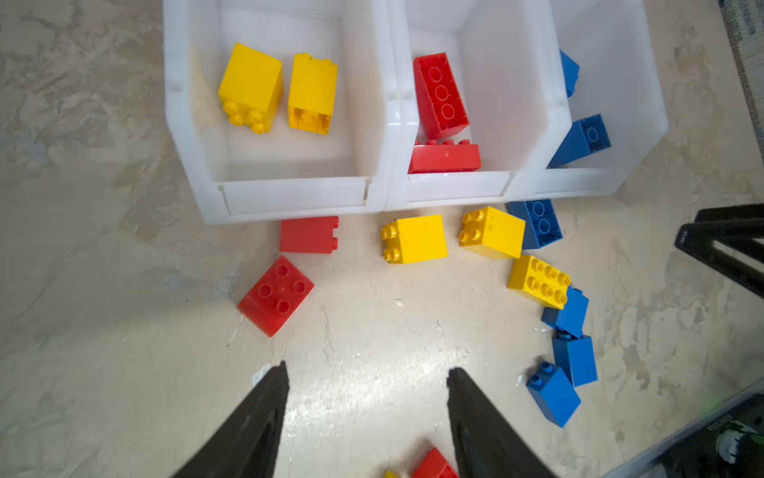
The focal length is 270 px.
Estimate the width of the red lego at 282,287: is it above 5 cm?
No
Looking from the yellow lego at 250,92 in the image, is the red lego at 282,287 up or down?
down
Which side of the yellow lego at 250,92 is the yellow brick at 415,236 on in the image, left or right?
right
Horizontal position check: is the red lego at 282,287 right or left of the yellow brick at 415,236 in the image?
left
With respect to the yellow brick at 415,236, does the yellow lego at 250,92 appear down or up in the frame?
up
